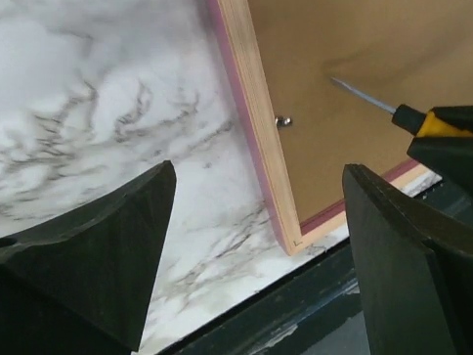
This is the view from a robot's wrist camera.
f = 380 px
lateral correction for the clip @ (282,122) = 0.4 inches to the right.
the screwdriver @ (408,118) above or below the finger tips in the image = Above.
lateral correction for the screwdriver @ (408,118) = 3.2 inches to the right.
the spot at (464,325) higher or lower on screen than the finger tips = Lower.
